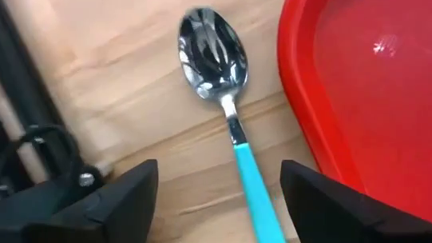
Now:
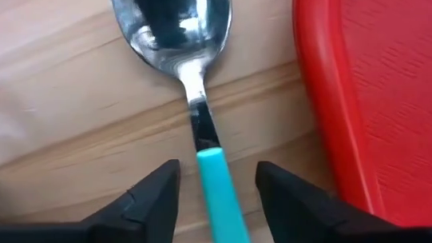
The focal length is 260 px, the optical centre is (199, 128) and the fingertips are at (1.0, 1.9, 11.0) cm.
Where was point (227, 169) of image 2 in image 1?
[253, 156]
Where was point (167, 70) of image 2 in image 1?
[213, 100]
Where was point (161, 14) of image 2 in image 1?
[208, 70]
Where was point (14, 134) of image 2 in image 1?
[127, 141]
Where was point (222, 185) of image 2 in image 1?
[251, 167]
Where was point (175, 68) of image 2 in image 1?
[218, 98]
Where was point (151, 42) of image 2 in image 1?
[203, 83]
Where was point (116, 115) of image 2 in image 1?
[185, 127]
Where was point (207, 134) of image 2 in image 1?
[238, 135]
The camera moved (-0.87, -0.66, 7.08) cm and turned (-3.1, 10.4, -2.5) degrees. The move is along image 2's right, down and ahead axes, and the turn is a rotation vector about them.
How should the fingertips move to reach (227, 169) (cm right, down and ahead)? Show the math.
Match in image 1: (253, 156)
Lens distortion: small
With the camera's turn undone = (253, 156) rotated by (3.1, -10.4, 2.5) degrees = (204, 143)
Shift in y = 143 - 169 = -26 px
Pixels from centre = 143 - 128 = 15 px
Depth = (focal length · move down - pixels from centre · move ahead) / shift = (260 · (-0.66) - 15 · 7.08) / (-26) = (-171.6 - 106.2) / (-26) = -277.8 / (-26) = 10.7 cm
Right of the camera = (x - centre x) · depth / focal length = (227 - 199) · 10.7 / 260 = 1.2 cm
Down from the camera = (y - centre y) · depth / focal length = (169 - 128) · 10.7 / 260 = 1.7 cm
Offset = (right, down, depth) - fingertips = (1.2, 1.7, 10.7) - (1.0, 1.9, 11.0) = (0.2, -0.2, -0.3) cm
Between the fingers? yes
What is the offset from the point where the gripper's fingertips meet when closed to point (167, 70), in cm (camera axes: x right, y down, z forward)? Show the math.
Match in image 1: (213, 100)
Lens distortion: small
With the camera's turn undone = (213, 100) rotated by (3.1, -10.4, 2.5) degrees = (167, 85)
Shift in y = 85 - 70 = 15 px
Pixels from centre = 85 - 128 = -43 px
Depth = (focal length · move down - pixels from centre · move ahead) / shift = (260 · (-0.66) - (-43) · 7.08) / 15 = (-171.6 - (-304.44)) / 15 = 132.84 / 15 = 8.9 cm
Right of the camera = (x - centre x) · depth / focal length = (167 - 199) · 8.9 / 260 = -1.1 cm
Down from the camera = (y - centre y) · depth / focal length = (70 - 128) · 8.9 / 260 = -2.0 cm
Offset = (right, down, depth) - fingertips = (-1.1, -2.0, 8.9) - (1.0, 1.9, 11.0) = (-2.1, -3.9, -2.1) cm
Between the fingers? no
